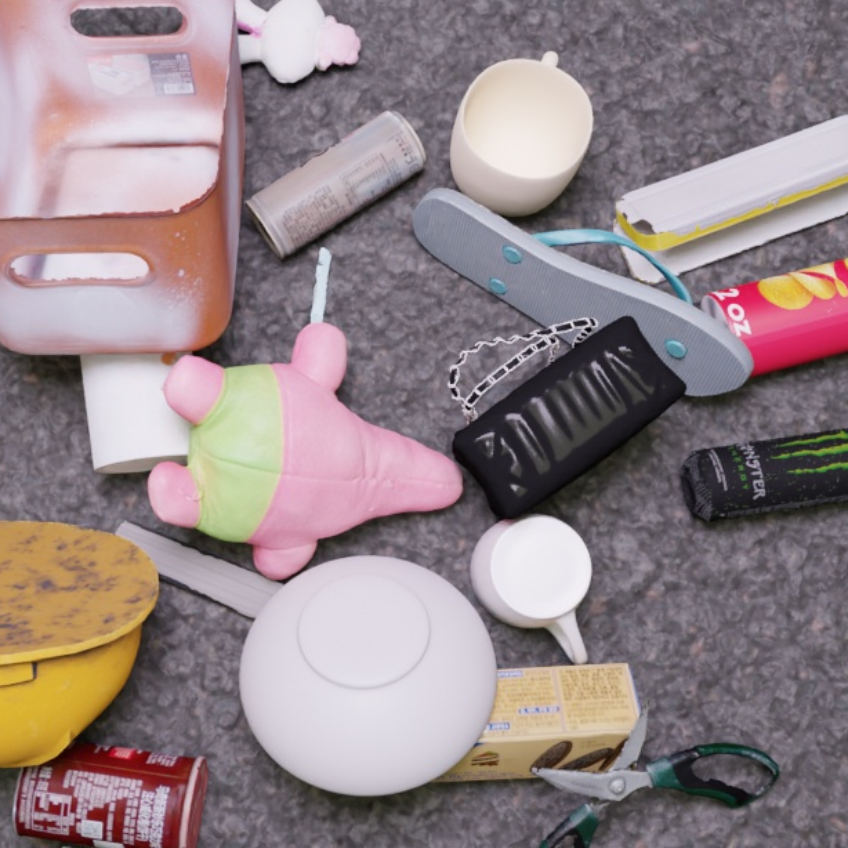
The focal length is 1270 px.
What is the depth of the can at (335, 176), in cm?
96.9
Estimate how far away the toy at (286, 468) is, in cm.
89.9
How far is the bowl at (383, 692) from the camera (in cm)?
85.4
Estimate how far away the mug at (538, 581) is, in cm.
88.5
